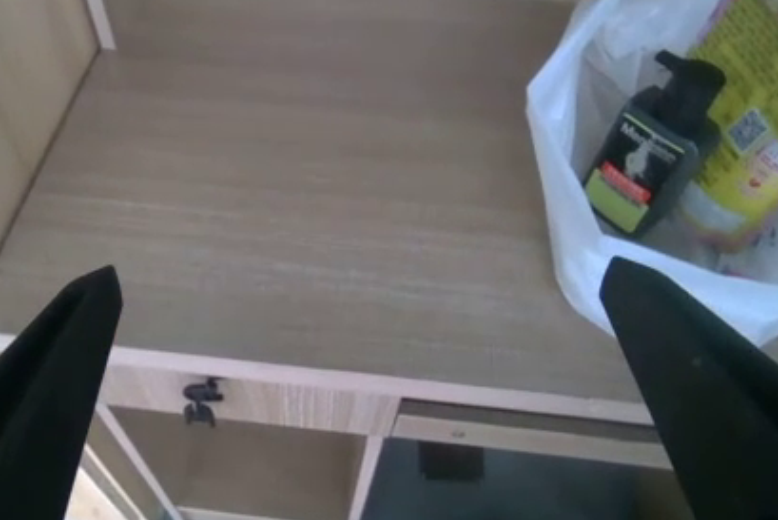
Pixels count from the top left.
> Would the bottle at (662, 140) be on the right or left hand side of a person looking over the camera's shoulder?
Right.
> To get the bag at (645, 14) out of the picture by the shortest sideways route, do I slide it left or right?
Right.
